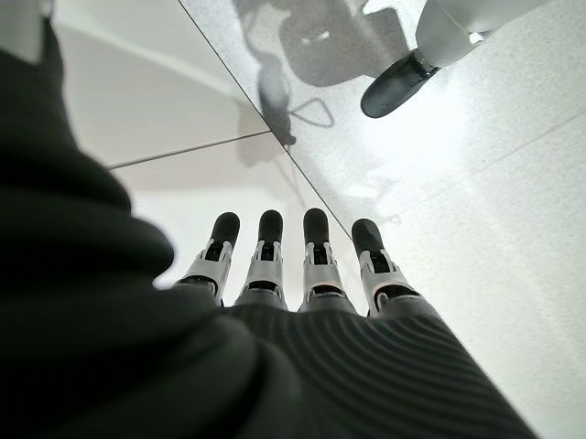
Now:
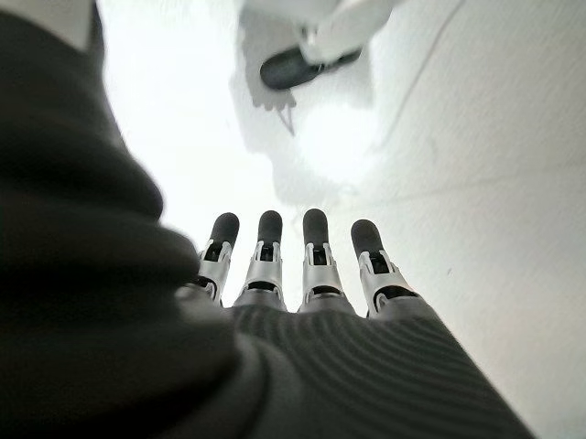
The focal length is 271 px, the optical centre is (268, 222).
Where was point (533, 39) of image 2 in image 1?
out of view
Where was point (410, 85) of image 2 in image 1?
out of view
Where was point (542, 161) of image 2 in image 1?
out of view
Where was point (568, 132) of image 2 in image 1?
out of view
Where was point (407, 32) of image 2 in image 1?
out of view
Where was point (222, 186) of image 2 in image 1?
[391, 157]
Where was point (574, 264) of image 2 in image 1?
out of view
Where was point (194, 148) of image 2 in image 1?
[349, 127]
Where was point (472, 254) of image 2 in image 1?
out of view
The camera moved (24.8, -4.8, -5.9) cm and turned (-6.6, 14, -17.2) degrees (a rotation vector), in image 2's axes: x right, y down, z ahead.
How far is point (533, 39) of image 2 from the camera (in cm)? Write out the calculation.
Match in image 1: out of view, so can't triangulate
Estimated depth ≈ 40.9 cm
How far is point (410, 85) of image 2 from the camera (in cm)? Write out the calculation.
Match in image 1: out of view, so can't triangulate
Estimated depth ≈ 47.7 cm
